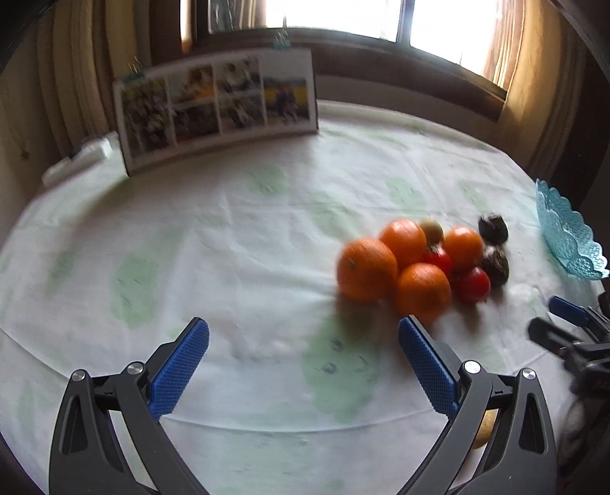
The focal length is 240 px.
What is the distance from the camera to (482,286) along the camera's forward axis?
13.5 cm

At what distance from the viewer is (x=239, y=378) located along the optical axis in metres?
0.114

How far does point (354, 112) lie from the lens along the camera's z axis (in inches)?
15.10

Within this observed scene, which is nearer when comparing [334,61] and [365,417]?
[365,417]

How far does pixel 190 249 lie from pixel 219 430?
0.133 metres

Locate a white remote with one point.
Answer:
(79, 160)

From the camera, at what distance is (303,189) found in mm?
229

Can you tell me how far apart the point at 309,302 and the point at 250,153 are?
21.8 centimetres

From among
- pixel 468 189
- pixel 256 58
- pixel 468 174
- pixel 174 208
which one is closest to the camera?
pixel 174 208

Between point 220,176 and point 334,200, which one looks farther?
point 220,176

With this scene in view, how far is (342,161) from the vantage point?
273 millimetres

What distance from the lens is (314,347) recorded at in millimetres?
128

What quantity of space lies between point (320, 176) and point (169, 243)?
0.167 m

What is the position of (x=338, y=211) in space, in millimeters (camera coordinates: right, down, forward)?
(33, -36, 208)

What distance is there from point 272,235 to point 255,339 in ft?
0.280

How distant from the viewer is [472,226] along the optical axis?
0.695 ft

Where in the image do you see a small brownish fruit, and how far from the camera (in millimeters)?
(432, 230), 168 millimeters

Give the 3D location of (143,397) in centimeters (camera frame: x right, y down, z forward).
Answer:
(-5.1, 4.7, 5.2)

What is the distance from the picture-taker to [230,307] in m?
0.142

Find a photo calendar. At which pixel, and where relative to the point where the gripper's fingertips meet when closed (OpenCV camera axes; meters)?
[217, 107], offset (-0.114, -0.230, 0.128)
